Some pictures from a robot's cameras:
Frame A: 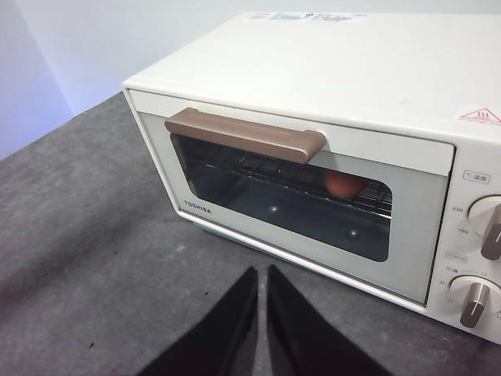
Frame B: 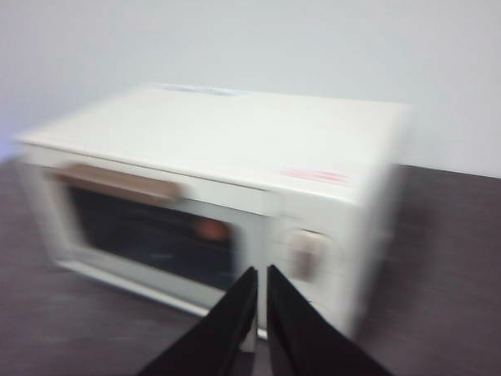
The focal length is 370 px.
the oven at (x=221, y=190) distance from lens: 11.7 inches
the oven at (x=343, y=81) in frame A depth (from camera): 11.0 inches
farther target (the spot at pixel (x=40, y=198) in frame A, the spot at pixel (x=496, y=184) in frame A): the spot at pixel (x=40, y=198) in frame A
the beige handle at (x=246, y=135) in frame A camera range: 10.7 inches
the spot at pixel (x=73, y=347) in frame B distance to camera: 15.8 inches
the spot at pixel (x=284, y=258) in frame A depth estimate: 15.5 inches
